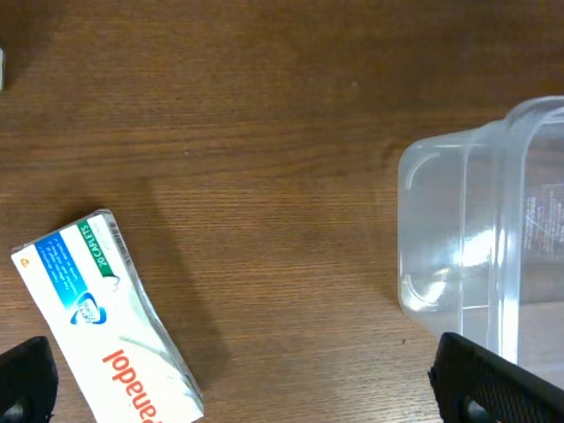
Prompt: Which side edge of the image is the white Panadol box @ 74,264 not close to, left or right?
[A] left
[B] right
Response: B

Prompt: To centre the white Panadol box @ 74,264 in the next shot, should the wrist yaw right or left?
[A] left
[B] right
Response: A

